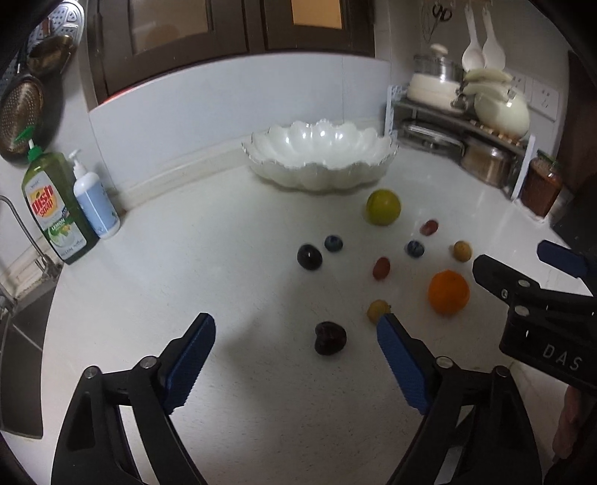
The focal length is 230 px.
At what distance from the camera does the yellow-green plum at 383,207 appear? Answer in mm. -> 276
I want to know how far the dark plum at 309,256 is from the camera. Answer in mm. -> 243
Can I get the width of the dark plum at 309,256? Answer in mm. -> 31
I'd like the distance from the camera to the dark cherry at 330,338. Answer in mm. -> 175
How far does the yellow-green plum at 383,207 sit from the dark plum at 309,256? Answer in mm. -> 121
